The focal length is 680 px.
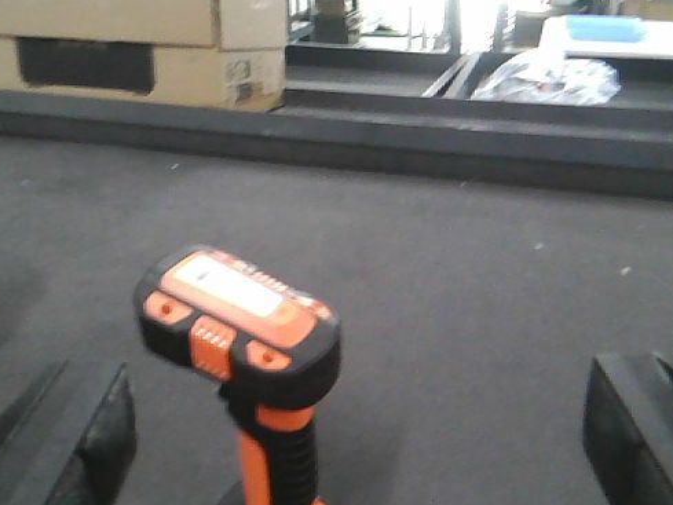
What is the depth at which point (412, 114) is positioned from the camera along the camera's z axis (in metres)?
1.19

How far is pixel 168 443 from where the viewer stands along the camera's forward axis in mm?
514

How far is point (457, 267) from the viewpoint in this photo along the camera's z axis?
731mm

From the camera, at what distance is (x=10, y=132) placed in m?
1.17

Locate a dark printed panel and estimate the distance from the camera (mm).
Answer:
[87,65], 1087 mm

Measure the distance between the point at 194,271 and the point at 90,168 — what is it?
2.390ft

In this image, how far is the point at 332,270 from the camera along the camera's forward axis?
2.405 feet

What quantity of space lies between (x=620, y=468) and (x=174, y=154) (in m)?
1.03

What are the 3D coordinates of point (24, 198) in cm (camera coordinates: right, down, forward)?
(-41.5, -7.2, 92.6)

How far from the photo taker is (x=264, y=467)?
15.34 inches

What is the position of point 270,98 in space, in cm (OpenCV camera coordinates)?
(-11.7, -27.5, 121.1)

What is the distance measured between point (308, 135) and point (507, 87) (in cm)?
76.3

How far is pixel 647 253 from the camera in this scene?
2.440 feet

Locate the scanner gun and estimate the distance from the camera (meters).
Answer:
(258, 380), 0.339 meters

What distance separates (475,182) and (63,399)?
0.87m

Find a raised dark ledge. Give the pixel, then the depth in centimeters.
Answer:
[463, 145], 92.3 centimeters

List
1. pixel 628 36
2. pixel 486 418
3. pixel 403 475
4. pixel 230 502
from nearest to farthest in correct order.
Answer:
pixel 230 502 < pixel 403 475 < pixel 486 418 < pixel 628 36

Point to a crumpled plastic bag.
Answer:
[545,76]

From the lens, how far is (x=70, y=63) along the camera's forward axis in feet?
3.59

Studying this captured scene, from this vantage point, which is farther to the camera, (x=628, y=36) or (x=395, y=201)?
(x=628, y=36)

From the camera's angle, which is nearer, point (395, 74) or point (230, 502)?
point (230, 502)
